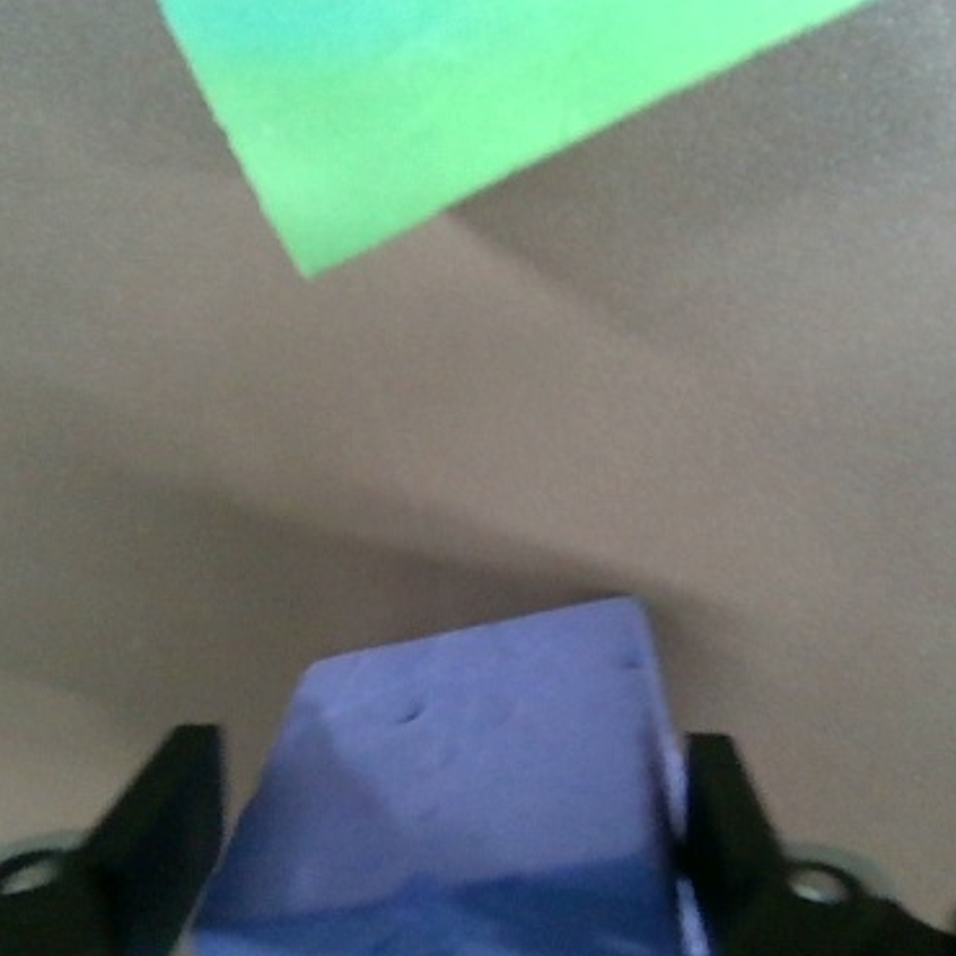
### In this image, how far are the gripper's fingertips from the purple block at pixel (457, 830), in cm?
3.9 cm

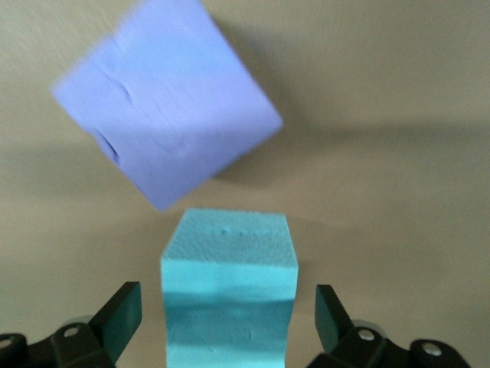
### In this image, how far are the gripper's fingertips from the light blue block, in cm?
4.8 cm

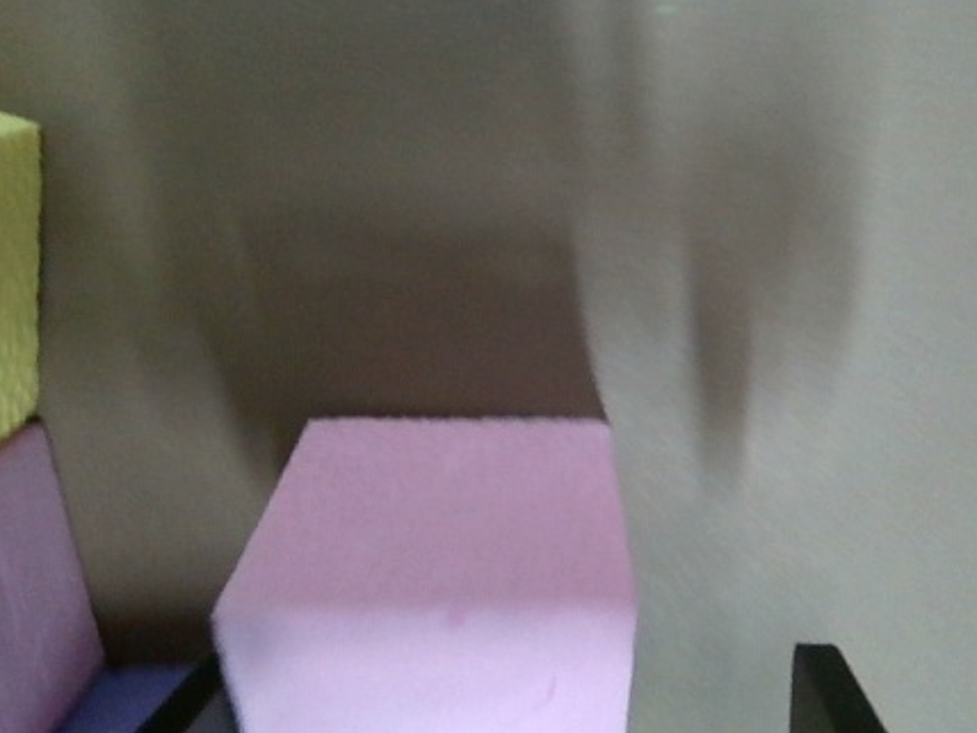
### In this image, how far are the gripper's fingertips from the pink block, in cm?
4.2 cm

